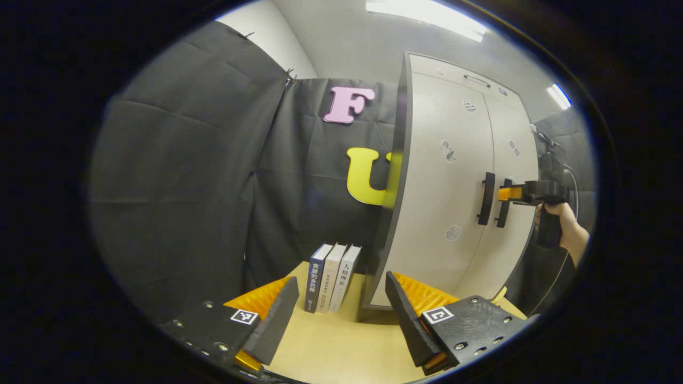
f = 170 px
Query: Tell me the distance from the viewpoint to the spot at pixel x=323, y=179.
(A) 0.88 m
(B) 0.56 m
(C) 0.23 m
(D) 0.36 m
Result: (A)
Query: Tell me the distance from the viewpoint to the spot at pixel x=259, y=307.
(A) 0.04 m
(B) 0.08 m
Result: (B)
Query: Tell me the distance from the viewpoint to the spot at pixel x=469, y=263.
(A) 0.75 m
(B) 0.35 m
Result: (B)
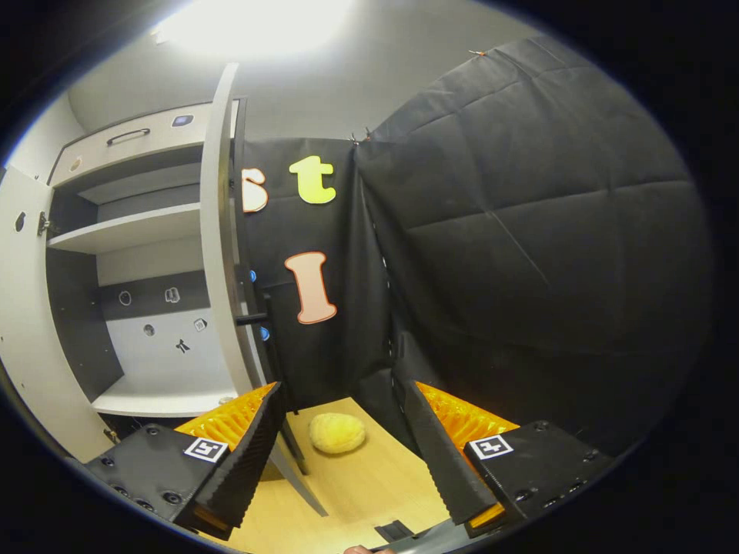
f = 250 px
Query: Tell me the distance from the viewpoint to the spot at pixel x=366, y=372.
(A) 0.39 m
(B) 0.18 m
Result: (A)
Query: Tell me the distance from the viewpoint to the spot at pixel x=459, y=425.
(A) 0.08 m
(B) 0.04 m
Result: (A)
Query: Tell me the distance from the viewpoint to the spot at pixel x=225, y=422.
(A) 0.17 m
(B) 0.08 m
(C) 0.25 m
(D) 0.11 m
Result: (B)
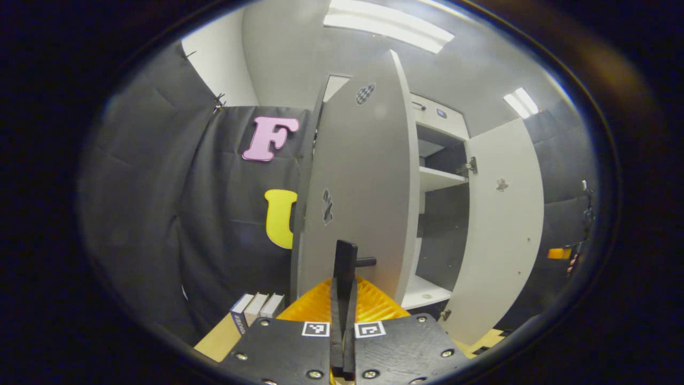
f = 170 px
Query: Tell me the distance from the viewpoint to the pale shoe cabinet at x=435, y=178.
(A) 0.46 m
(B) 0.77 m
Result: (A)
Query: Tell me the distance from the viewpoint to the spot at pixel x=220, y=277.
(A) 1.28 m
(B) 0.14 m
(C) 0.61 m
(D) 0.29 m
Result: (C)
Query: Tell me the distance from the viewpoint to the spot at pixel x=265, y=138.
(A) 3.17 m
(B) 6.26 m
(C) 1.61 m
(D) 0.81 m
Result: (D)
